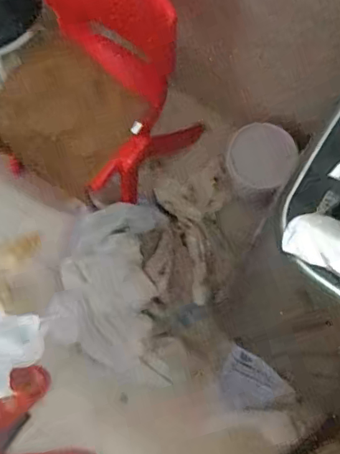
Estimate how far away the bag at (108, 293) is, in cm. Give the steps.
Endpoints: (119, 202), (125, 378)
Actual span: about 39.5 cm
Span in pixels = sqrt((125 - 119)^2 + (378 - 202)^2) = 176 px
Focal length: about 480 px
Depth = focal length * actual span / span in pixels = 480 * 39.5 / 176 = 107.7 cm
